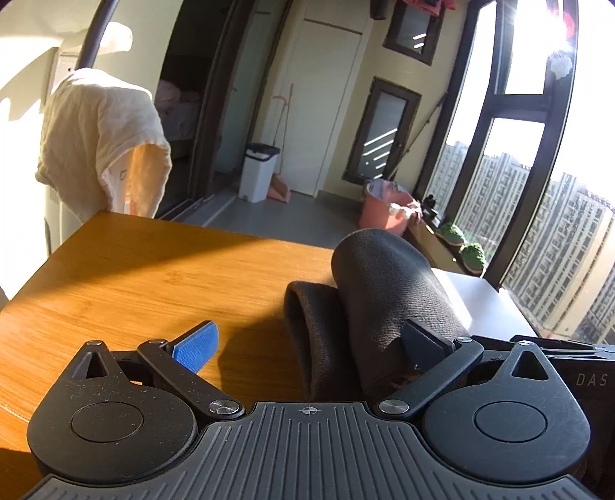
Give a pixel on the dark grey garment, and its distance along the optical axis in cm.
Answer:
(388, 292), 16.7 cm

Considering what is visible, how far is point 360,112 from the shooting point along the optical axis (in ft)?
7.37

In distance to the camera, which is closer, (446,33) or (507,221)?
(507,221)

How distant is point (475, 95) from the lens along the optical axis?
1.76m

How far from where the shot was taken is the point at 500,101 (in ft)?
4.37

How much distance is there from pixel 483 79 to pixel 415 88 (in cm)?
64.5

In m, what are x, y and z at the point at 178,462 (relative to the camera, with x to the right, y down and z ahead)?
(-0.025, 0.040, 0.040)

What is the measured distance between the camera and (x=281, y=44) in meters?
1.95

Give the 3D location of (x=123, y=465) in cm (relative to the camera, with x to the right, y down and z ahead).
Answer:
(-3.6, 4.1, 3.5)

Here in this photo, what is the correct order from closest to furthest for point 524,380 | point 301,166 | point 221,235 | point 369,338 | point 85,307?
point 524,380 < point 369,338 < point 85,307 < point 221,235 < point 301,166

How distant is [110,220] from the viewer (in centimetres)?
28.2

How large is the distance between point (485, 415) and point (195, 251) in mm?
284

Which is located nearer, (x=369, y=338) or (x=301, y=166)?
(x=369, y=338)

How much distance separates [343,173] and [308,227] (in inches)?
33.64

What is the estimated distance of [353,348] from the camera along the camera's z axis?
153mm

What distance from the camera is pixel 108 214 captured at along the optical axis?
29.1cm

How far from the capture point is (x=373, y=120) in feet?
7.46

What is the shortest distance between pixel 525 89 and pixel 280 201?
74.89 inches
